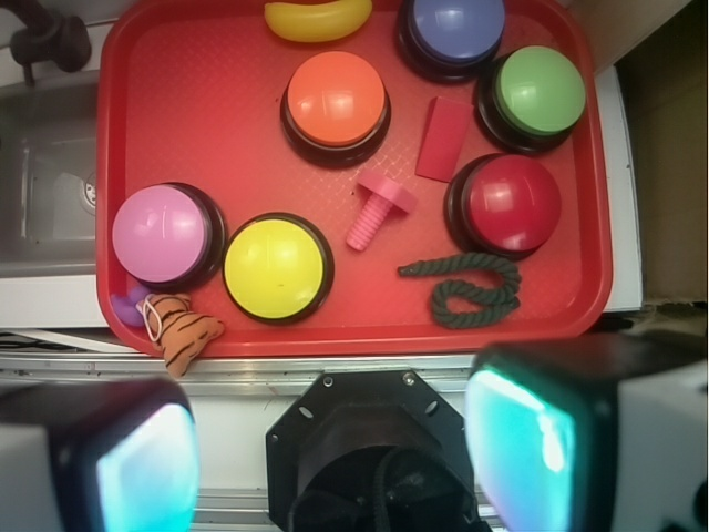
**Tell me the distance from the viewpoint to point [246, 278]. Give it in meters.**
0.257 m

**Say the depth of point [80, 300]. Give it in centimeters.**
28.4 cm

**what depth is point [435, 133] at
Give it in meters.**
0.281 m

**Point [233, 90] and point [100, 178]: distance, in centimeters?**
12.8 cm

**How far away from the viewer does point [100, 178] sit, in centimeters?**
27.6 cm

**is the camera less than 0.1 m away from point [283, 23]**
No

